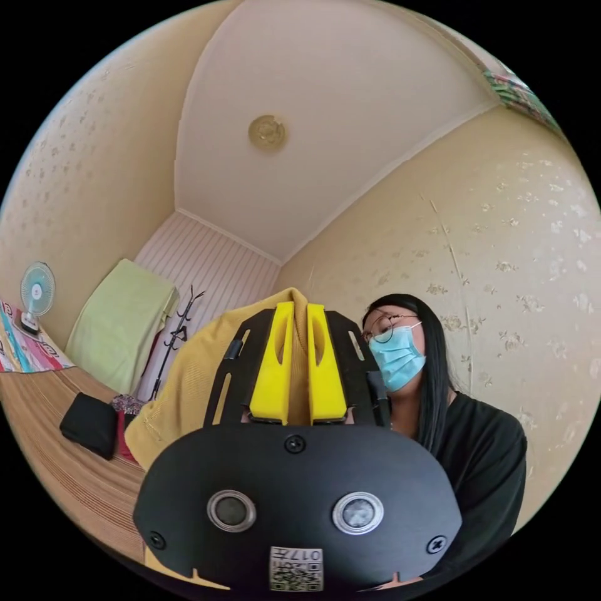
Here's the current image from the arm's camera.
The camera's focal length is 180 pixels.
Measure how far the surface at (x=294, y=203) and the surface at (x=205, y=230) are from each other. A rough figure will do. Close to 164 cm.
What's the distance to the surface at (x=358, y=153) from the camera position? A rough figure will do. I'd say 125 cm.
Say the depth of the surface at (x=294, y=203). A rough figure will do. That's 197 cm.
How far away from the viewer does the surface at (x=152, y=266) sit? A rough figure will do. Close to 192 cm.
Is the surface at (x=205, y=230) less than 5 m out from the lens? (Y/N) Y
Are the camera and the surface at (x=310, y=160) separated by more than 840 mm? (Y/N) Y
